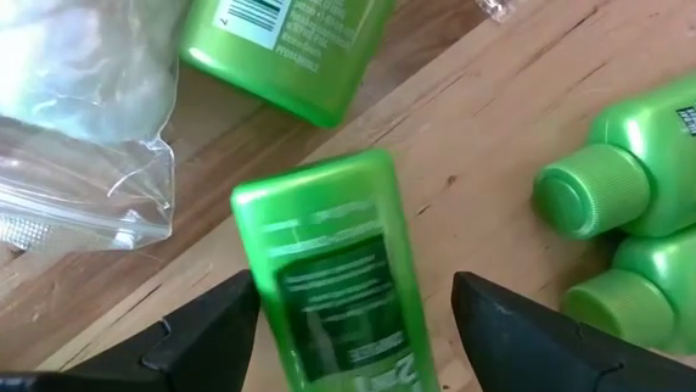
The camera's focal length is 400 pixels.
Q1. L/R offset to the green tube at x=335, y=303 from the tips?
A1. The lateral offset of the green tube at x=335, y=303 from the gripper fingertips is 0.6 cm left.

Q2. how far away is the green tube at x=335, y=303 from the camera in this shot
A2. From the viewpoint of this photo, the green tube at x=335, y=303 is 8.6 cm away.

